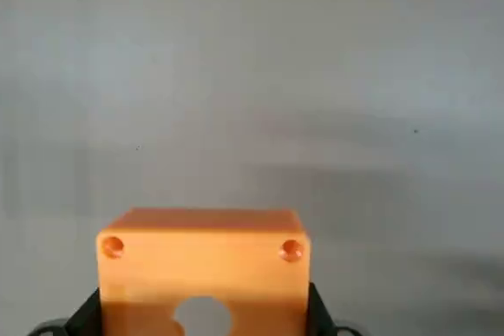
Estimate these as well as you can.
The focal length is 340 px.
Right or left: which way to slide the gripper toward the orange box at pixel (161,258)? left
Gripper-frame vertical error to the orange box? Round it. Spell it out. up: three centimetres
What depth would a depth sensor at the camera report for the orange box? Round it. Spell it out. twelve centimetres
